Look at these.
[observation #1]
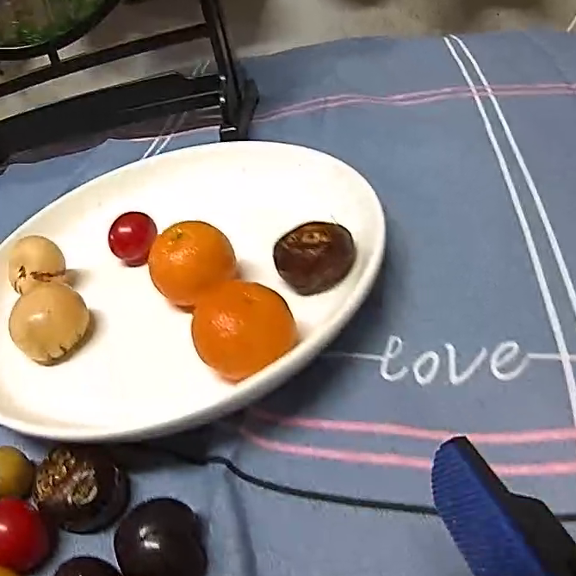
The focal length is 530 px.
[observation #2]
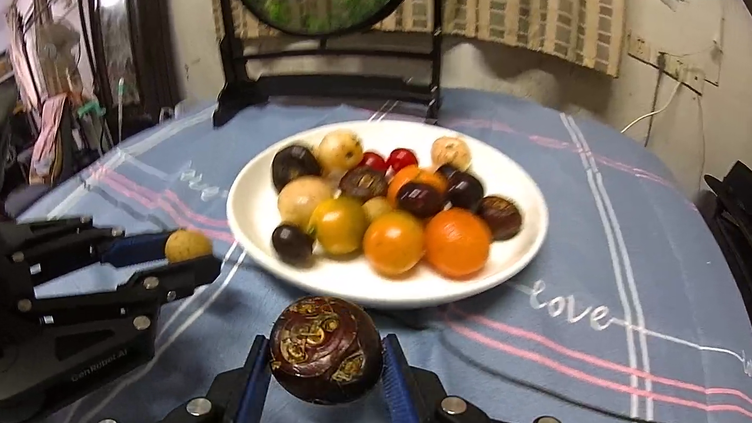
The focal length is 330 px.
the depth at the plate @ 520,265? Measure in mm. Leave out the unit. 171
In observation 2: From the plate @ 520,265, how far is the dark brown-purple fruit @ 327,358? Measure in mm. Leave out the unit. 135
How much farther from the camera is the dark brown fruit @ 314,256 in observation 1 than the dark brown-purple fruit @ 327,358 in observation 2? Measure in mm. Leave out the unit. 152
